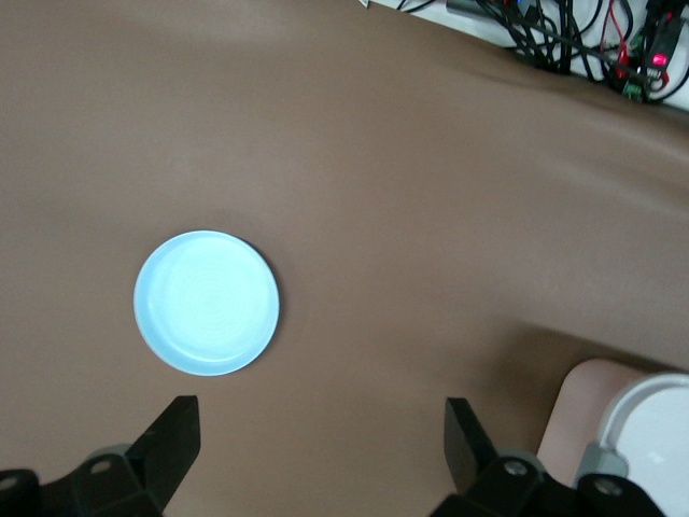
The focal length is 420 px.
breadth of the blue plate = 18.6 cm.
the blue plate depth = 54.0 cm.
